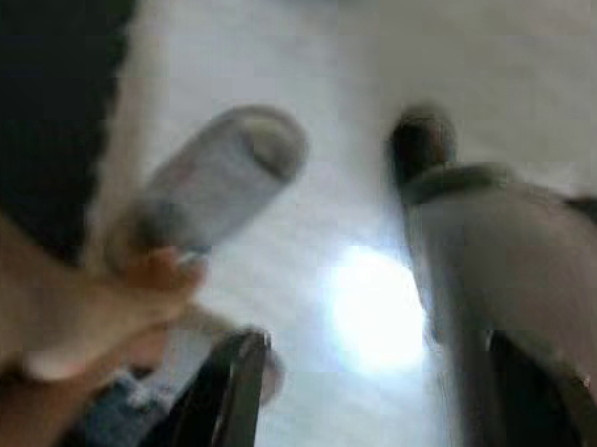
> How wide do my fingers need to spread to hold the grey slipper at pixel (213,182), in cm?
10.5 cm
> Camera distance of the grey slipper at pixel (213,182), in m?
0.604 m
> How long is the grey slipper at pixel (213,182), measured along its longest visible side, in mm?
233 mm
